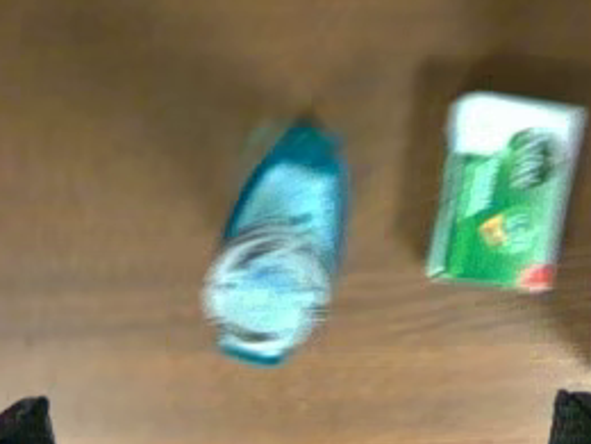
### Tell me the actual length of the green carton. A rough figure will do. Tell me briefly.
Approximately 9 cm.

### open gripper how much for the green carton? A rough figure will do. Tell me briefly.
Maybe 6 cm.

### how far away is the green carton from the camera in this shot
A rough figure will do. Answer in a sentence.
I'd say 34 cm.

